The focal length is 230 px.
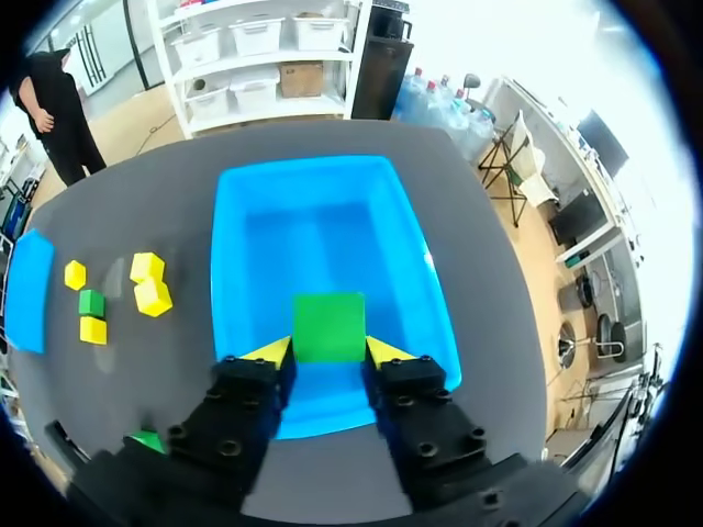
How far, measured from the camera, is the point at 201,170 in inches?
11.15

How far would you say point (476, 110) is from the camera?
1101 millimetres

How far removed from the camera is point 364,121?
362 mm

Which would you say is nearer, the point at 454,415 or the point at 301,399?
the point at 454,415

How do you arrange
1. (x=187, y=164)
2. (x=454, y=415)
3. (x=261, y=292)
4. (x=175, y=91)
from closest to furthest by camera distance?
(x=454, y=415) → (x=261, y=292) → (x=187, y=164) → (x=175, y=91)

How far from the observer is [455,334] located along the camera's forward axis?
229mm

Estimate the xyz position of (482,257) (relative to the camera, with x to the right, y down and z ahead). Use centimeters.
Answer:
(19.9, 0.1, 27.5)

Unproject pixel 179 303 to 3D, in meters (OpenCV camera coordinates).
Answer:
(-0.173, 0.051, 0.208)

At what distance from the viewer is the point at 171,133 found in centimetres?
127.5

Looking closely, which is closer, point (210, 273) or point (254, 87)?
point (210, 273)

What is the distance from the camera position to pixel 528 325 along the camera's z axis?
243 mm

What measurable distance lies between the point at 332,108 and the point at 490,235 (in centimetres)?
140.8

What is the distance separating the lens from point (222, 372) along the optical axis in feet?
0.262

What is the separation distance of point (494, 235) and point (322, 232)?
259 millimetres

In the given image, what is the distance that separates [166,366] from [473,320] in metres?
0.354

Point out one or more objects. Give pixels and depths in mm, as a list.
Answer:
- green cube [327,327]: 112 mm

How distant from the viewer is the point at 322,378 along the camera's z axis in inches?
7.72

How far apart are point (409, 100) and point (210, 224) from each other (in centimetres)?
159.4
